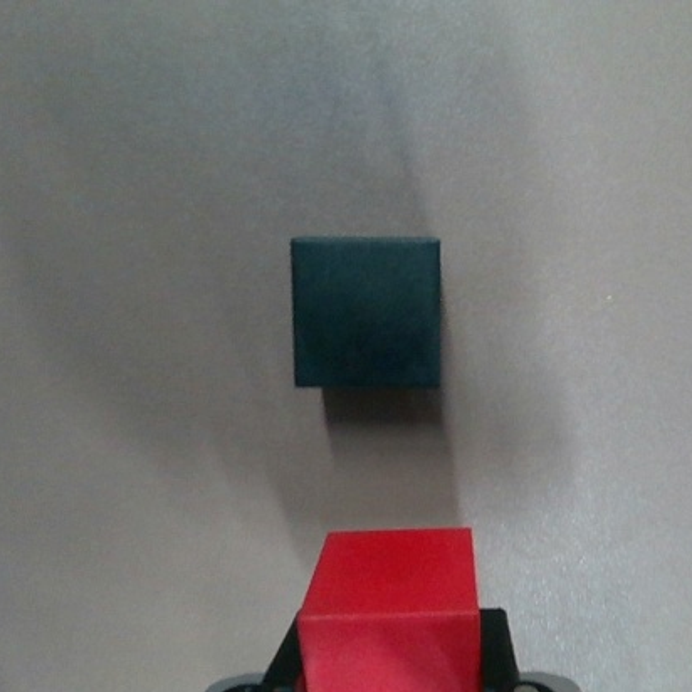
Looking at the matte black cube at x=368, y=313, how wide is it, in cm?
3.4 cm
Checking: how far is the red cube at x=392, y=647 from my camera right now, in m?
0.123 m
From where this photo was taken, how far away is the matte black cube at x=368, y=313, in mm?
150 mm
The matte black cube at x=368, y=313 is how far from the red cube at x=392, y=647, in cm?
7.3 cm
